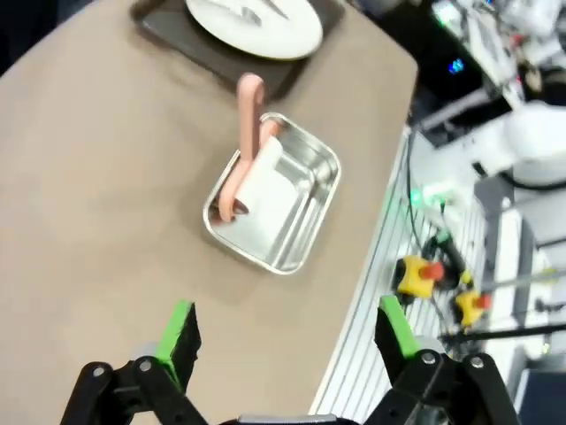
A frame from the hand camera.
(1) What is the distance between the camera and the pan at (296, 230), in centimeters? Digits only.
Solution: 41.5
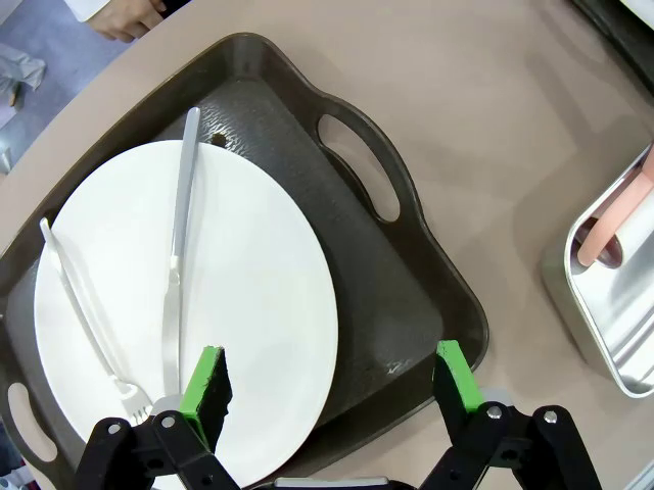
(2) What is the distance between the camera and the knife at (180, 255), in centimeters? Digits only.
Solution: 24.2
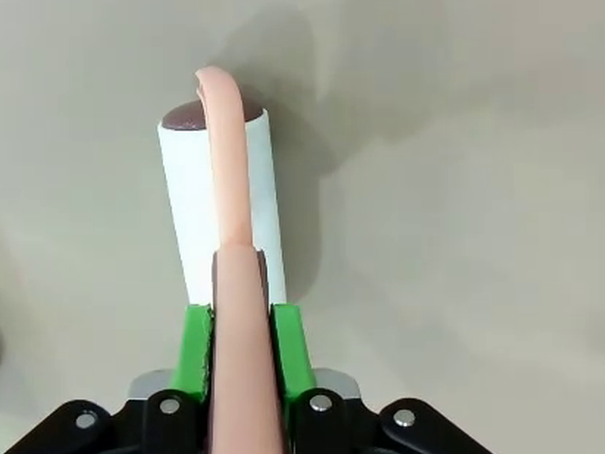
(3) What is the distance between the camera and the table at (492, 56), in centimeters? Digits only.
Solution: 19.2
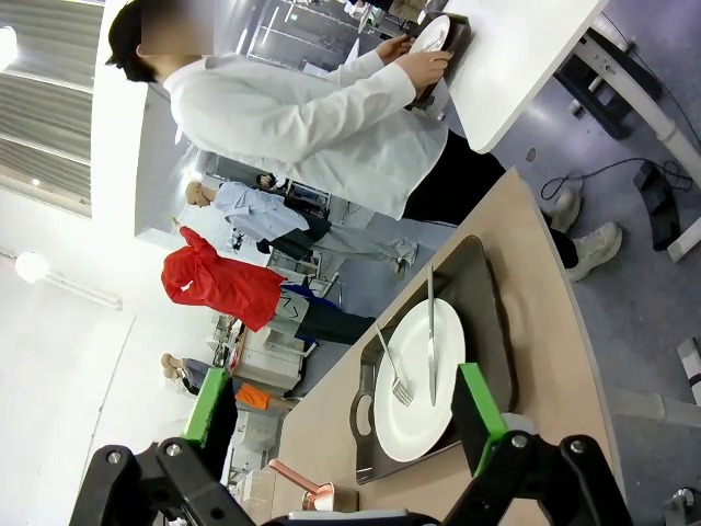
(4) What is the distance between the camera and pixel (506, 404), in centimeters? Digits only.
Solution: 40.8
